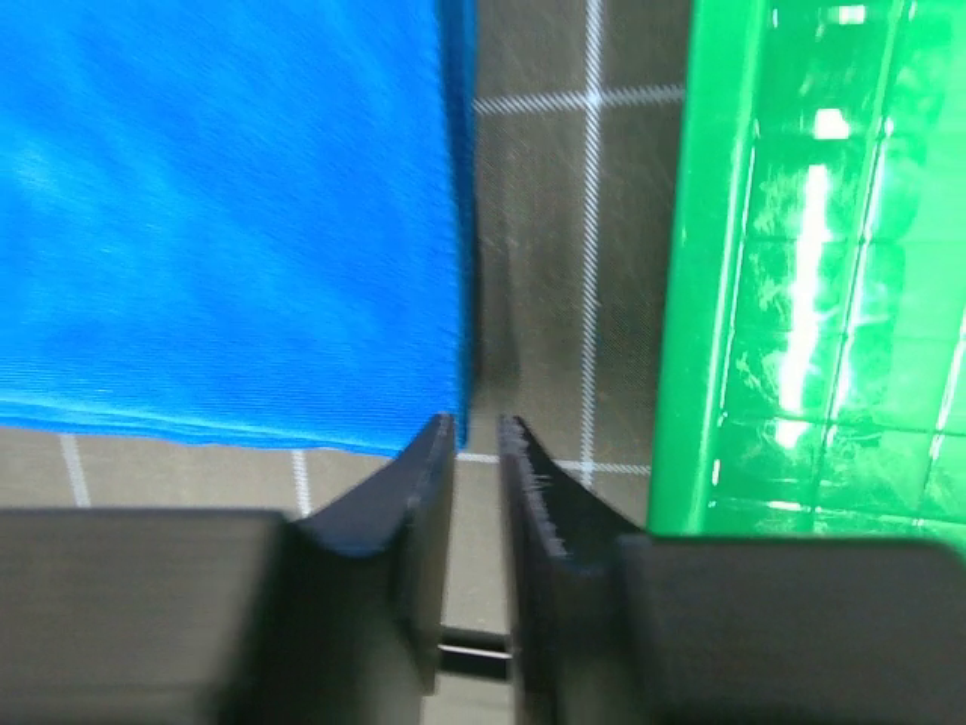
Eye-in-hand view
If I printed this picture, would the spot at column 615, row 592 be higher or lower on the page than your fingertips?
lower

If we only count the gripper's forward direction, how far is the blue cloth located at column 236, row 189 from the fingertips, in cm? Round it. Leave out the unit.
8

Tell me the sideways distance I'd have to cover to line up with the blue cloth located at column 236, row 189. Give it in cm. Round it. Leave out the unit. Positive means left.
+8

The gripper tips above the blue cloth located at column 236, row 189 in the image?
no

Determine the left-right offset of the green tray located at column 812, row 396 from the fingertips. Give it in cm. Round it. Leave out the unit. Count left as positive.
-9

